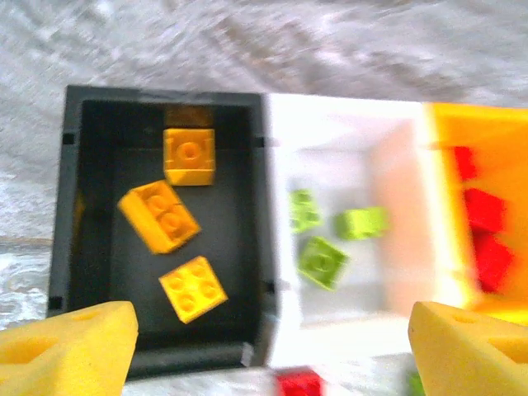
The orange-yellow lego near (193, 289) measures 3.2 centimeters across.
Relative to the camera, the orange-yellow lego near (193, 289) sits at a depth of 21.3 centimeters.
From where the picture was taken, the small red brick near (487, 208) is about 28.2 centimeters away.
